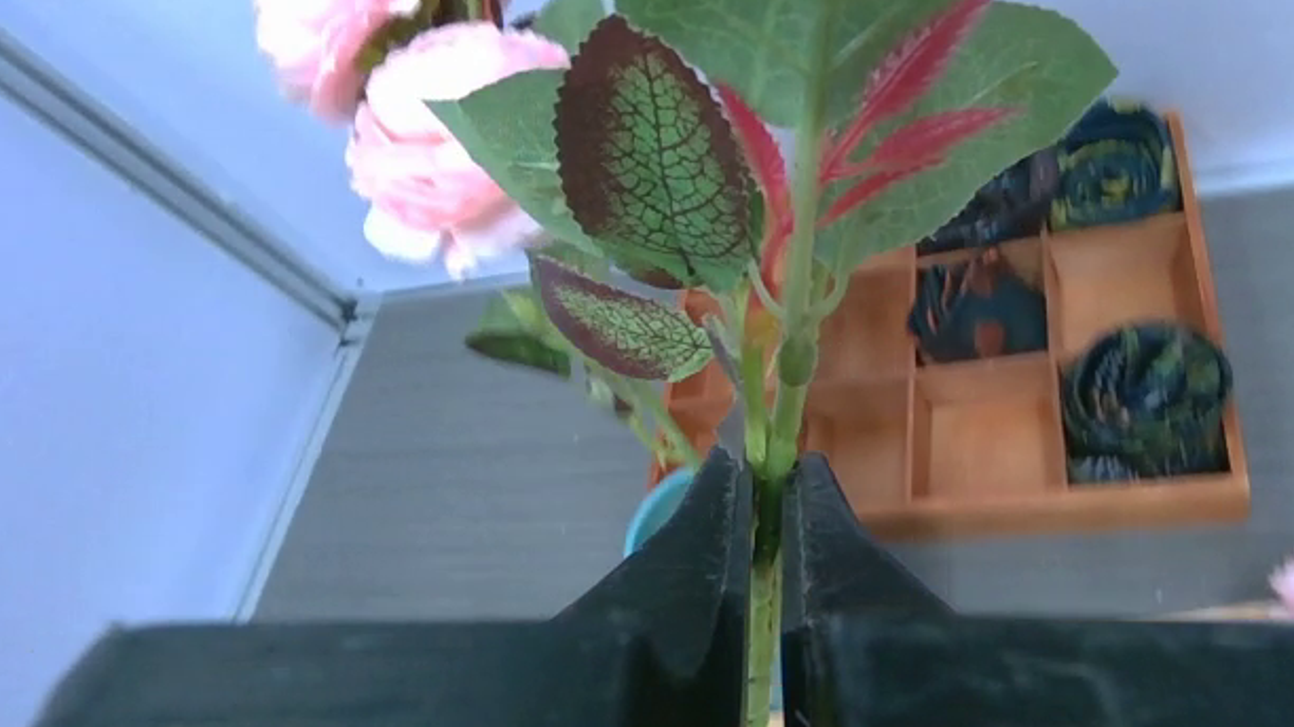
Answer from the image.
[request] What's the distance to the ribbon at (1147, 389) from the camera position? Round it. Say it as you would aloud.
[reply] Forty-seven centimetres
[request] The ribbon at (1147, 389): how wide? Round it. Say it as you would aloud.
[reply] Eight centimetres
